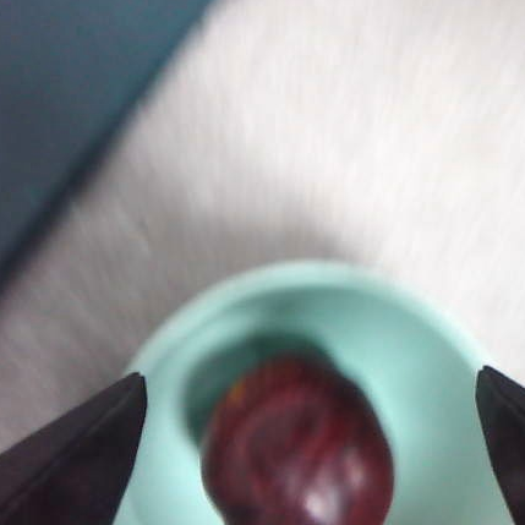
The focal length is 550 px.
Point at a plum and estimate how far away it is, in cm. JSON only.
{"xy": [297, 455], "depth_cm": 15.4}
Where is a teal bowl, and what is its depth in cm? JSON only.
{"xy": [406, 355], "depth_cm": 19.4}
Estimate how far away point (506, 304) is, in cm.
22.5
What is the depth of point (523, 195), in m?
0.232
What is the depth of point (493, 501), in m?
0.170
